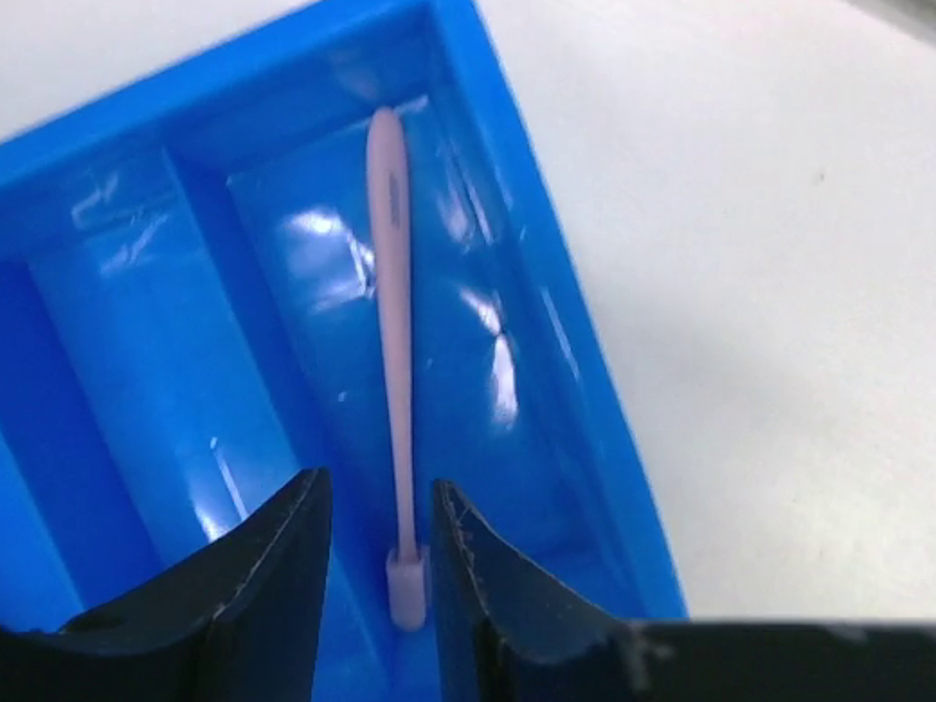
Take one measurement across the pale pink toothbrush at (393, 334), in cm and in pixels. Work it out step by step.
True size ≈ 18.9 cm
Endpoints: (384, 108), (407, 630)
Size in the image = √((407 - 384)² + (630 - 108)²) = 523 px
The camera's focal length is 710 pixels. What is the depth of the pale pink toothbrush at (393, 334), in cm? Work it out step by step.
Distance = focal length · true size / size in the image = 710 · 18.9 / 523 = 25.7 cm
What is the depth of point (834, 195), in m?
0.253
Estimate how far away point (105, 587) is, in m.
0.252
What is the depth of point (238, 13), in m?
0.254
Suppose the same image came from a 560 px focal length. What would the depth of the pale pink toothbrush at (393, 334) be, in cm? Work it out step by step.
Distance = focal length · true size / size in the image = 560 · 18.9 / 523 = 20.2 cm
